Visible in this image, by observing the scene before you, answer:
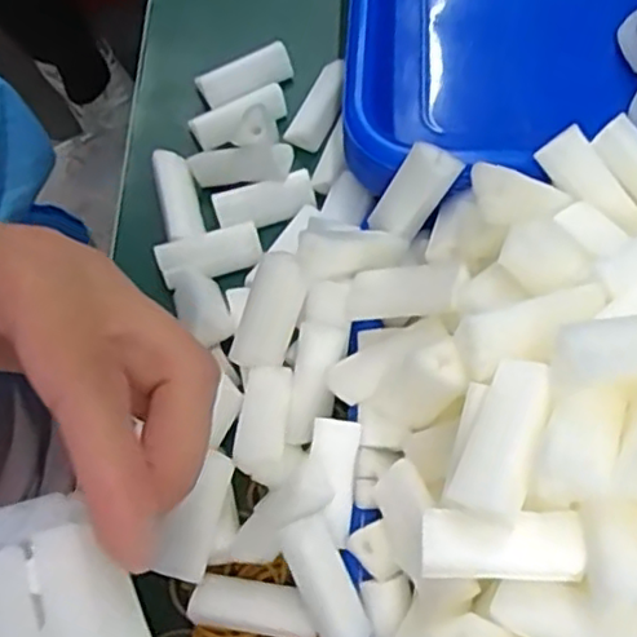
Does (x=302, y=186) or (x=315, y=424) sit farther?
(x=302, y=186)

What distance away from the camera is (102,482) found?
0.168m

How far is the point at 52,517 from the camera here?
17.3 cm

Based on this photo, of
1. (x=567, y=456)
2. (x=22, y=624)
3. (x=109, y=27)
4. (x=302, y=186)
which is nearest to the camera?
(x=22, y=624)

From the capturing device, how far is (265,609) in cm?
26.6

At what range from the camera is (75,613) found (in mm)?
165

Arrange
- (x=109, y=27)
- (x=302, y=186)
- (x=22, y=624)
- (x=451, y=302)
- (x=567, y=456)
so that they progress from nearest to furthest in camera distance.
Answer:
(x=22, y=624) < (x=567, y=456) < (x=451, y=302) < (x=302, y=186) < (x=109, y=27)

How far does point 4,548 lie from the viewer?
0.170 metres

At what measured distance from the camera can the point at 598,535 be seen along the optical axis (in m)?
0.199

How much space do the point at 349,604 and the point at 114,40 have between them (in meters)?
1.231

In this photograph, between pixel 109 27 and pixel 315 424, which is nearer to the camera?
pixel 315 424

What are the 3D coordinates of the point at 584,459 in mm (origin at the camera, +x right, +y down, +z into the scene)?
(70, 37, 196)

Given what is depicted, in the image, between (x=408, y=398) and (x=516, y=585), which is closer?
(x=516, y=585)

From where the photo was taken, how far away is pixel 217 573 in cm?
28.2

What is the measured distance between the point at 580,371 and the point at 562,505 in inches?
1.69

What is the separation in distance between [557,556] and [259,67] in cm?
26.6

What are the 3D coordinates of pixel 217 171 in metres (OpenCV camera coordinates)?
(-0.046, -0.068, 0.349)

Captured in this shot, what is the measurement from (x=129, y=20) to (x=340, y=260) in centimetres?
116.5

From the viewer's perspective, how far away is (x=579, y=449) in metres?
0.195

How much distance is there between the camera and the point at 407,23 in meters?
0.355

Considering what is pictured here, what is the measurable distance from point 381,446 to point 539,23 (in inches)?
9.06

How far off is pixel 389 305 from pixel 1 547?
0.505ft

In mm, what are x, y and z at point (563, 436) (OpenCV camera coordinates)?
(65, 31, 198)
